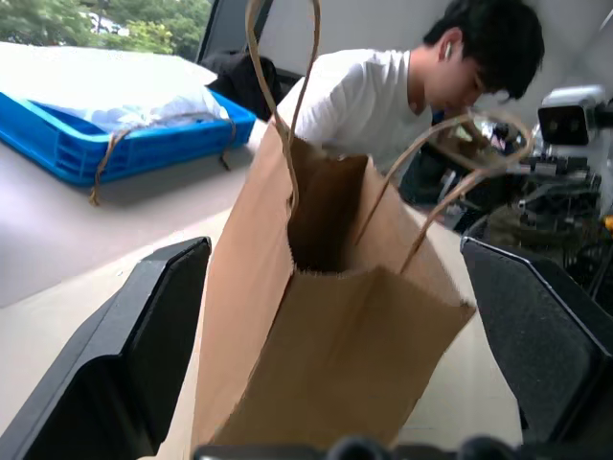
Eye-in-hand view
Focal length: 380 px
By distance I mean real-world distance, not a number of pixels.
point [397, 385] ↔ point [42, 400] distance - 15.1 cm.
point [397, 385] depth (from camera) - 17.3 cm.
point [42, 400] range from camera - 5.4 cm.
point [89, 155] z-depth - 35.2 cm.
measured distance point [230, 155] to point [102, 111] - 23.4 cm.
